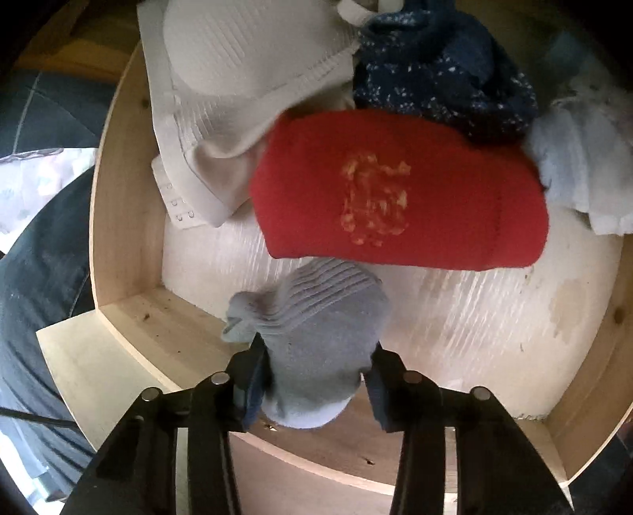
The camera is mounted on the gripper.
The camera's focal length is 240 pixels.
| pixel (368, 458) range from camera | 9.8 centimeters. |
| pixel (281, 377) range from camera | 9.3 centimeters. |
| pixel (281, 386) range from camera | 9.3 centimeters. |
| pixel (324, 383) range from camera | 9.2 centimeters. |
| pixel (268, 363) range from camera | 9.7 centimeters. |
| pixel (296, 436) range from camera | 10.4 centimeters. |
